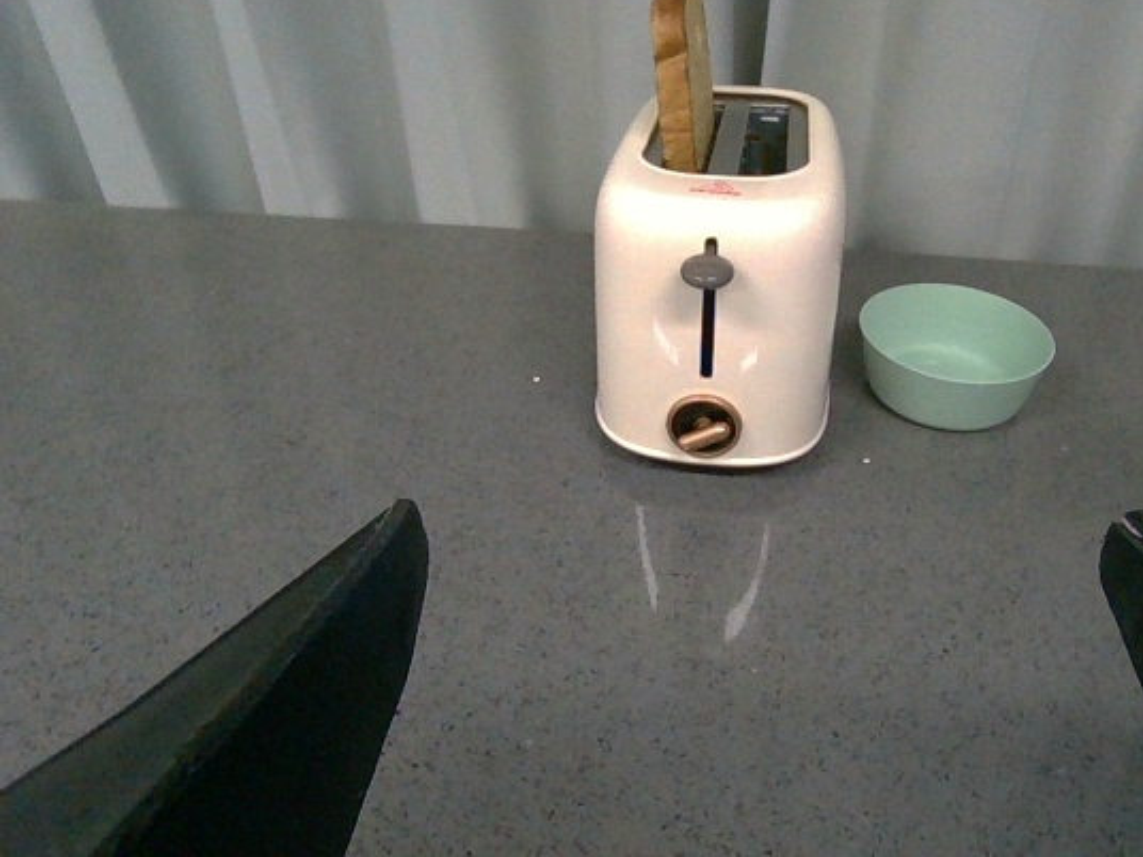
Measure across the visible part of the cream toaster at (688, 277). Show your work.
Real size ~ 12.1 cm
Edges: (596, 277), (839, 277)
Size in pixels = 839 - 596 = 243 px
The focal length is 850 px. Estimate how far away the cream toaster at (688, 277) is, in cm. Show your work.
Distance from the camera = focal length * real size / size in pixels = 850 * 12.1 / 243 = 42.3 cm
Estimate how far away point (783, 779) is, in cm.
32.4
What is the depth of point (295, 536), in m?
0.43
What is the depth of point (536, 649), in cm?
37.5
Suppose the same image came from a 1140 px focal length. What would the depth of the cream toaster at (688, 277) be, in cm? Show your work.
Distance from the camera = focal length * real size / size in pixels = 1140 * 12.1 / 243 = 56.8 cm
